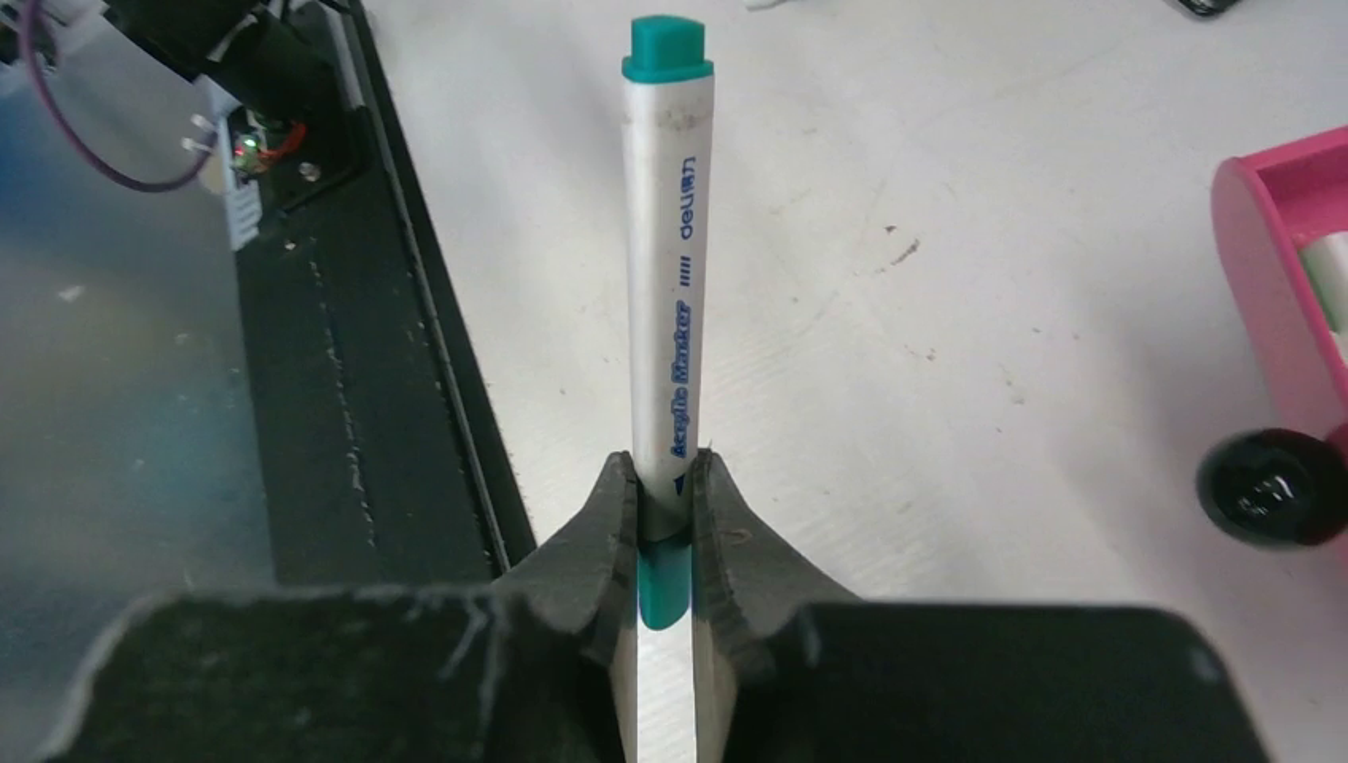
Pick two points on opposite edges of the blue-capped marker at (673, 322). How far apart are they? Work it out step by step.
Real size ≈ 1.1 cm
Endpoints: (630, 322), (701, 322)
Apparent size = 701 - 630 = 71 px
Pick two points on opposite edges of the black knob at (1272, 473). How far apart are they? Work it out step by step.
Real size ≈ 2.8 cm
Endpoints: (1272, 429), (1272, 544)
Apparent size = 544 - 429 = 115 px
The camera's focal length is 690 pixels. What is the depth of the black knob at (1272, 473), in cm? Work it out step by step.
Depth = focal length × real size / apparent size = 690 × 2.8 / 115 = 16.8 cm
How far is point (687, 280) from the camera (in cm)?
10.3
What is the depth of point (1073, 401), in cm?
29.8
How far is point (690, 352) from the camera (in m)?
0.110
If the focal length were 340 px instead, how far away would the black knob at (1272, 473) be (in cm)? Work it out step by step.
Depth = focal length × real size / apparent size = 340 × 2.8 / 115 = 8.3 cm
